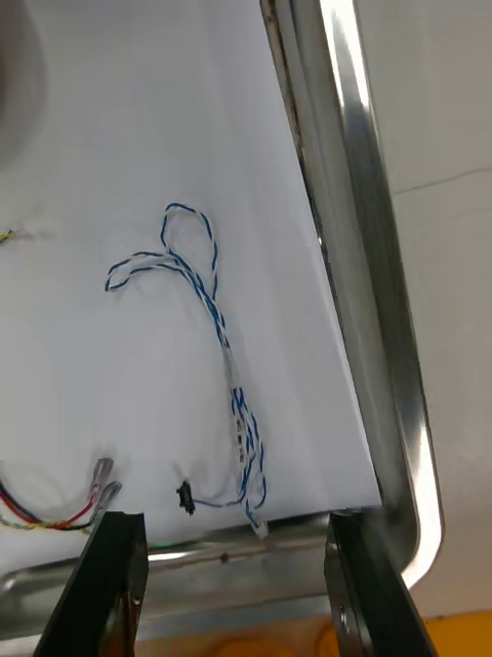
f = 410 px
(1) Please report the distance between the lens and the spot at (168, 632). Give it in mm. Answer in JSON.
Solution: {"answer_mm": 188}
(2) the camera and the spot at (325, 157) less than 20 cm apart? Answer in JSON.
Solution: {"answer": true}
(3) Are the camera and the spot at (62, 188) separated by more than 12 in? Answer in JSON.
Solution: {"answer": false}
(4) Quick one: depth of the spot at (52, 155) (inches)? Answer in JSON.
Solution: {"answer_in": 6.8}
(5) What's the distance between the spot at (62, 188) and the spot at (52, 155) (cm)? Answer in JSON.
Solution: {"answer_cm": 1.4}
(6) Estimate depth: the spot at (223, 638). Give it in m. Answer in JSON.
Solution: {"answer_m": 0.228}
